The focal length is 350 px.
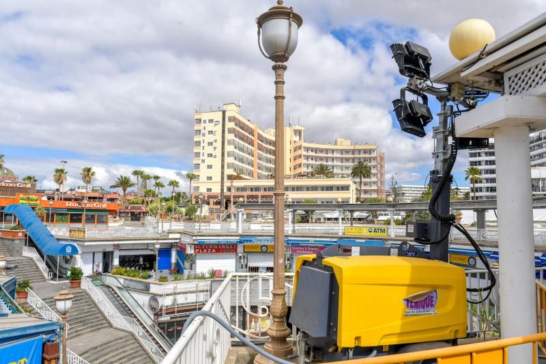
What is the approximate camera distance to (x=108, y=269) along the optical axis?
1188 inches

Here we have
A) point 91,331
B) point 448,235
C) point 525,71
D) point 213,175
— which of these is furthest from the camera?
point 213,175

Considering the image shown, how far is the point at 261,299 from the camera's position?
5461 mm

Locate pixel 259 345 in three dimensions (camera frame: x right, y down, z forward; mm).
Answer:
(-216, 2647, 5605)

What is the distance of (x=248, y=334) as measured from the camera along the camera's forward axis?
5.52 m

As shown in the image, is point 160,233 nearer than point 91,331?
No

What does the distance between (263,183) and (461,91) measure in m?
59.2

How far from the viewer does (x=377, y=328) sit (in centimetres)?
362

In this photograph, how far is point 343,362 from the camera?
7.84 feet

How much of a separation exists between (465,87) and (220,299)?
14.5 feet

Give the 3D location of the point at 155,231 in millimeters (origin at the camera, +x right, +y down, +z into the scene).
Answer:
(-10853, 4620, 32031)

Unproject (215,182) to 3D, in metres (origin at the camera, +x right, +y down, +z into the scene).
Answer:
(-11.35, 0.00, 68.00)

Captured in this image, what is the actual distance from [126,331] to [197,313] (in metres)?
19.2

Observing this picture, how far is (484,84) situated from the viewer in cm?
420

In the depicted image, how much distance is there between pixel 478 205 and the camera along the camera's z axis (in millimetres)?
21891

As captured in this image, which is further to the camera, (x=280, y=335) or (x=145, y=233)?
(x=145, y=233)

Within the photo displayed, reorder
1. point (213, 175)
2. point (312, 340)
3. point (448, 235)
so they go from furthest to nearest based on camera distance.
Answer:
point (213, 175), point (448, 235), point (312, 340)

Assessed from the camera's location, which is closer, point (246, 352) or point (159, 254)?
point (246, 352)

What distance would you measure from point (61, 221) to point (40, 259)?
482 inches

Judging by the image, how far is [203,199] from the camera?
6372 cm

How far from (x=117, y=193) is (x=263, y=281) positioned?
6424cm

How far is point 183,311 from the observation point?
22562 mm

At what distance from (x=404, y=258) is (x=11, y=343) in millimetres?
11218
